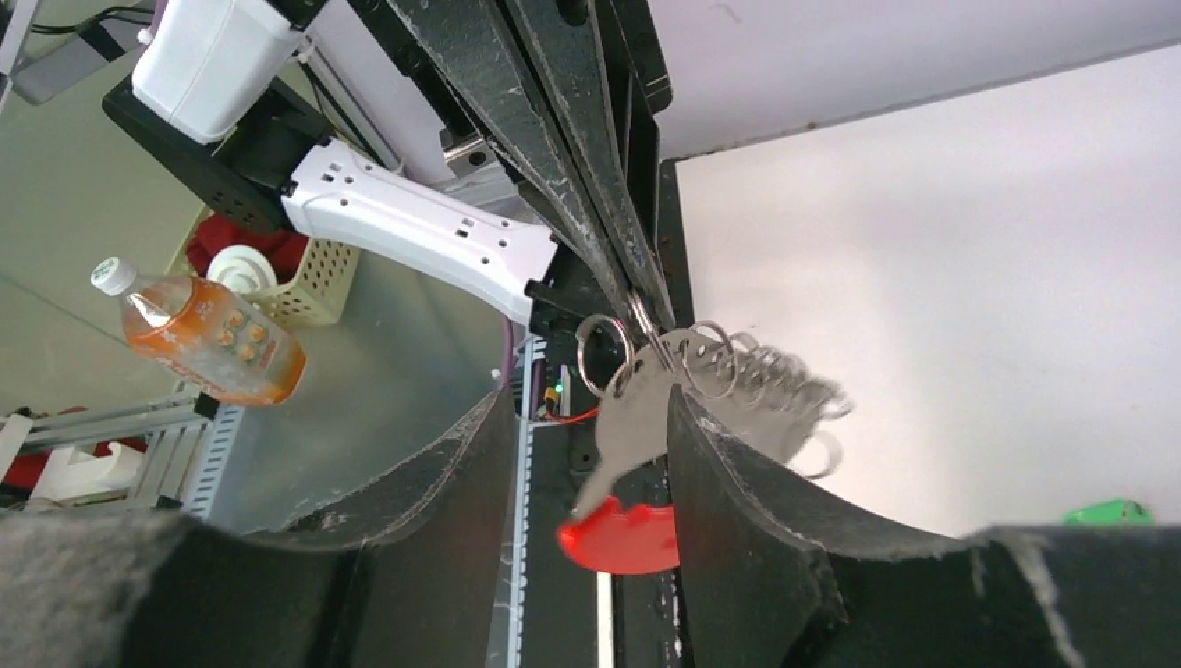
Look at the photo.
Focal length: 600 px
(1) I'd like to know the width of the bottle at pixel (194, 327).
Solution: Just about 88 millimeters.
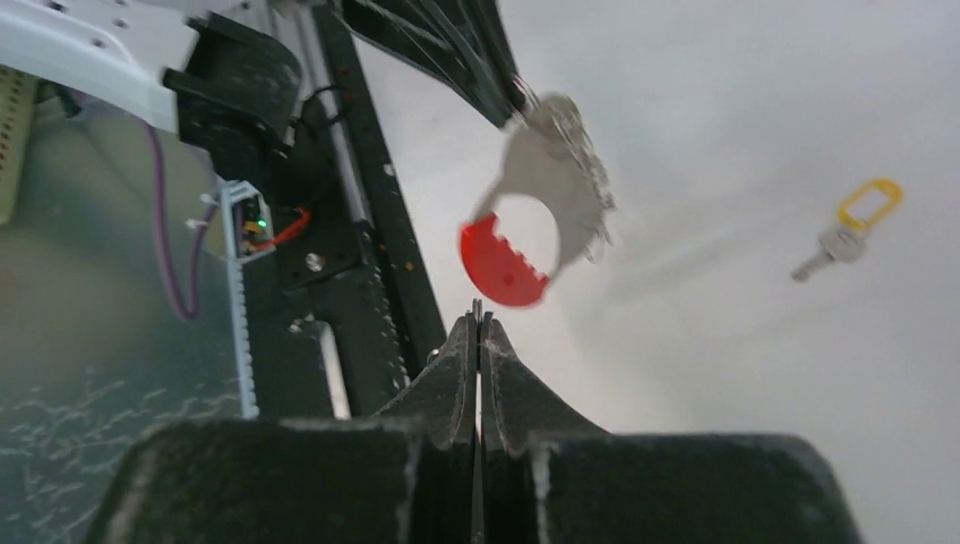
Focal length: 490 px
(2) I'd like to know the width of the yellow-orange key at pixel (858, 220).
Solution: Just about 25 millimeters.
